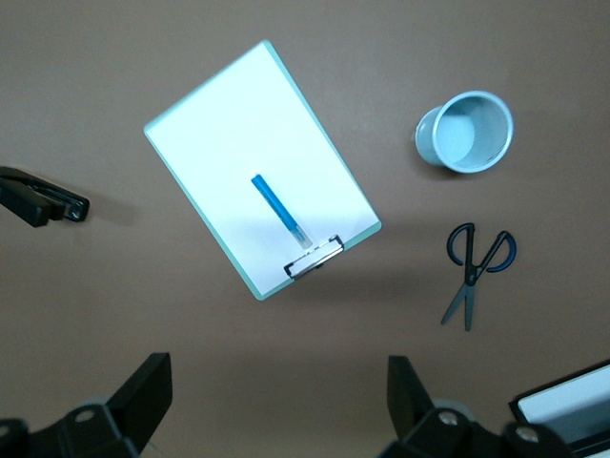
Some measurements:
I need to center on the blue marker near <259, 181>. Shift left or right? Use a full sentence. -> In this image, the blue marker near <259, 181> sits on the gripper's left.
Is the clipboard near <246, 124> positioned less than 7 inches from the arm's fingertips? -> no
Forward gap along the gripper's axis between gripper tips and the blue marker near <259, 181>? Roughly is fine. Use a full sentence. -> The axial distance from the jaws to the blue marker near <259, 181> is 15 inches.
How big a vertical shift, in the gripper frame, aims the gripper at the blue marker near <259, 181>? Roughly is fine. Use a full sentence. -> The gripper's vertical error to the blue marker near <259, 181>, expressed in its own frame, is 3 inches up.
